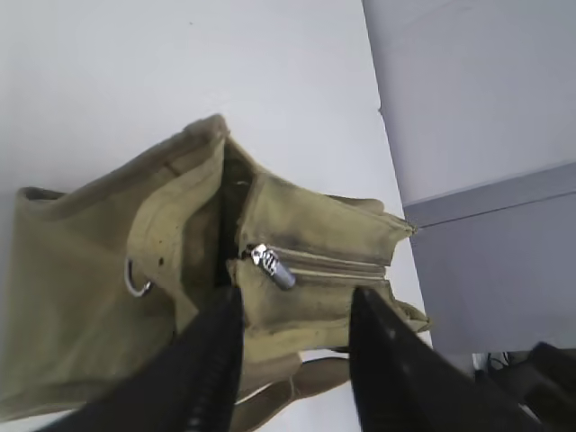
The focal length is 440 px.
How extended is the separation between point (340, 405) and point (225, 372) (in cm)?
41.6

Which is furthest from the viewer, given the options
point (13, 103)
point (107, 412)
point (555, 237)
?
point (555, 237)

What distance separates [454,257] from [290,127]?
35.47 inches

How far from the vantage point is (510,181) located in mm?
801

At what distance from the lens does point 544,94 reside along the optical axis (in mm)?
733

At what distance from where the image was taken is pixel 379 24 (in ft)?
2.90

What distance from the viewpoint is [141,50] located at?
36.7 cm

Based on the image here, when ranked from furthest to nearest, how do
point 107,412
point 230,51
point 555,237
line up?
point 555,237 → point 230,51 → point 107,412

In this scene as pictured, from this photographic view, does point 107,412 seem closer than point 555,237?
Yes

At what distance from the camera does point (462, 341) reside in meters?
1.28

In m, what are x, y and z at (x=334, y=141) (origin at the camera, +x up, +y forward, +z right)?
(0.083, 0.597, 0.060)

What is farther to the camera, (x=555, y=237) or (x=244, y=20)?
(x=555, y=237)

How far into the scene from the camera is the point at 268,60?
0.50 meters

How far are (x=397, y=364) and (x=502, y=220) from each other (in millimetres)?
1221

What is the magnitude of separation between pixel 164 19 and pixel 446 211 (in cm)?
102.6

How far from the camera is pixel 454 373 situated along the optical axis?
0.256 feet

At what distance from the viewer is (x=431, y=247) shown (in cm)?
128.2

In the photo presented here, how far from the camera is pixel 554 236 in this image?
1117 millimetres

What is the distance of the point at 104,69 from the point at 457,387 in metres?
0.34

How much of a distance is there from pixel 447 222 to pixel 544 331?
0.37m

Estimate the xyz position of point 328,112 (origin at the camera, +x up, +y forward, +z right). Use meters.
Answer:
(0.122, 0.599, 0.053)

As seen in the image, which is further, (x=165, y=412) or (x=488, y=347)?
(x=488, y=347)

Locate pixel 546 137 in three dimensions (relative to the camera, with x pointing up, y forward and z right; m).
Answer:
(0.109, 0.740, 0.427)
